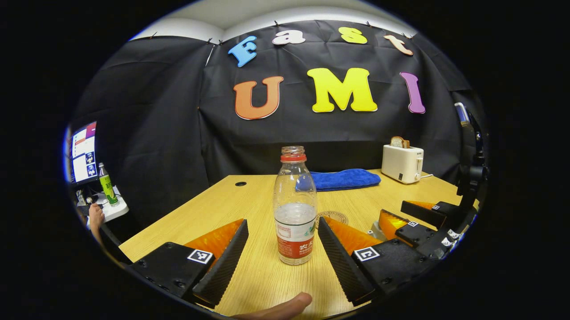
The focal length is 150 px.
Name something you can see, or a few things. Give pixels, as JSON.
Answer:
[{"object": "green bottle", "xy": [105, 189]}]

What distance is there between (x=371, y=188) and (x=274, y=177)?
427 mm

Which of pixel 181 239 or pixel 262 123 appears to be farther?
pixel 262 123

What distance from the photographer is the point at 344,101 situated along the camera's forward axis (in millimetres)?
576

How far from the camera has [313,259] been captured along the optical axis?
184 mm

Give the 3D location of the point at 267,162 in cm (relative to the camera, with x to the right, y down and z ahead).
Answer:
(-8.3, 0.1, 70.2)

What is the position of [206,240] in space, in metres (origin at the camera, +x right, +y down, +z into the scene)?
(-0.065, 0.075, 0.088)

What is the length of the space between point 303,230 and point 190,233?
0.28 m

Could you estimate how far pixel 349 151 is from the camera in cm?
62.3

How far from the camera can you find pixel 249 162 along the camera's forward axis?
0.72m

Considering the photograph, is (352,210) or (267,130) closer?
(352,210)

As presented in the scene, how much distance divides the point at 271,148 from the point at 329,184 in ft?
1.12

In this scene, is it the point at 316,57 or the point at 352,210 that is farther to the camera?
the point at 316,57

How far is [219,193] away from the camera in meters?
0.49

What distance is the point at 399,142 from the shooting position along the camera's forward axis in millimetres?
469

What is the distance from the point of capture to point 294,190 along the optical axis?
153 millimetres

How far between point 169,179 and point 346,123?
919 millimetres

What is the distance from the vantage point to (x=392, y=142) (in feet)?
1.68
